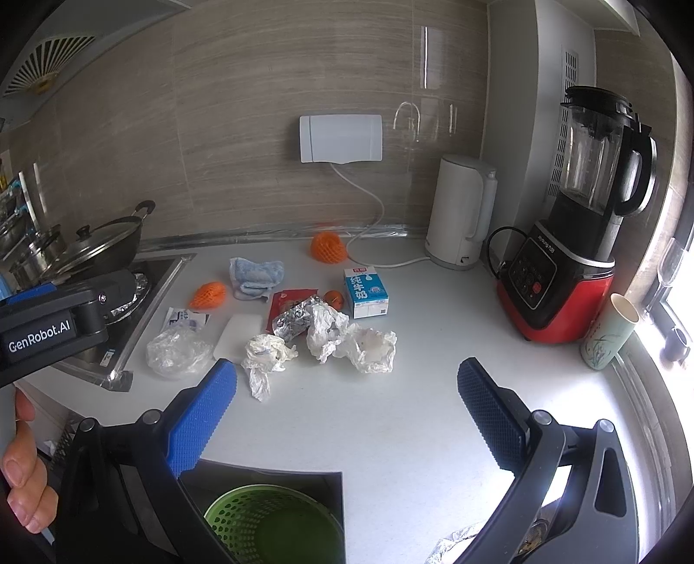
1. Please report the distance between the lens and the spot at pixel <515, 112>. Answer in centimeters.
40.7 centimeters
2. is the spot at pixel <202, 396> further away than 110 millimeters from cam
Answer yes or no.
no
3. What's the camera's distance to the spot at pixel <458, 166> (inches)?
18.9 inches
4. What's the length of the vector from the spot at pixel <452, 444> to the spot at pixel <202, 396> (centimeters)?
33.6 centimeters
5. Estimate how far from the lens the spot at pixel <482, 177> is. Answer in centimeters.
44.2 centimeters
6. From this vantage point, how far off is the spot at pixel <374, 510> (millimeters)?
230 millimeters
